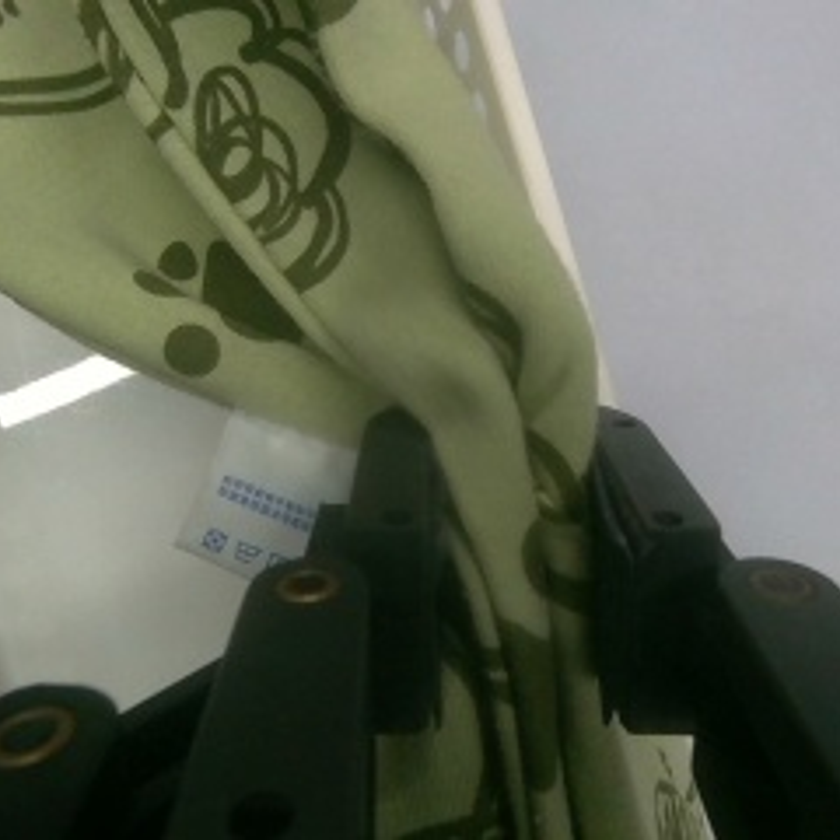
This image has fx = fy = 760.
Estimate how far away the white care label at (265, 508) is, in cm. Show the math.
Real span: about 2.5 cm
Edge pixels: (238, 575), (296, 436)
Apparent span = sqrt((296 - 238)^2 + (575 - 436)^2) = 151 px
Depth = focal length * real span / apparent span = 760 * 2.5 / 151 = 12.6 cm
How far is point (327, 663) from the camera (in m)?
0.06
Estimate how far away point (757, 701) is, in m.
0.06
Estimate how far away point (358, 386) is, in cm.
11.6
